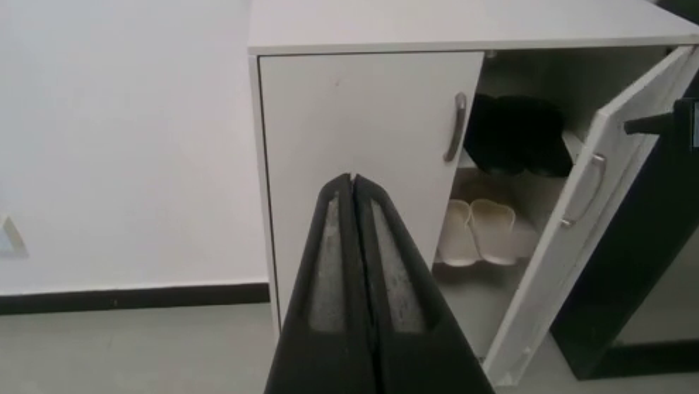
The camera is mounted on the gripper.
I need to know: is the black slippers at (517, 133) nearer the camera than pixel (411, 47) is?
no
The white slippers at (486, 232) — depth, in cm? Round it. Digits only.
93
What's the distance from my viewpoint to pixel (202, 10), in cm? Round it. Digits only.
75
